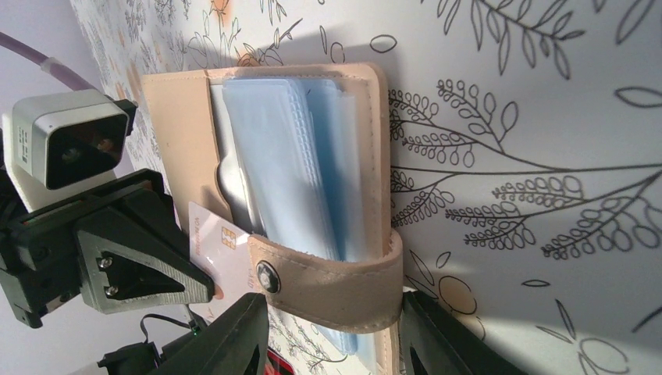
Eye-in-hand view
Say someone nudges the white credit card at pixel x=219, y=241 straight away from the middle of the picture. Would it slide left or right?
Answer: left
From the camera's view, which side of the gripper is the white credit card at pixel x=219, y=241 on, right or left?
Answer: left
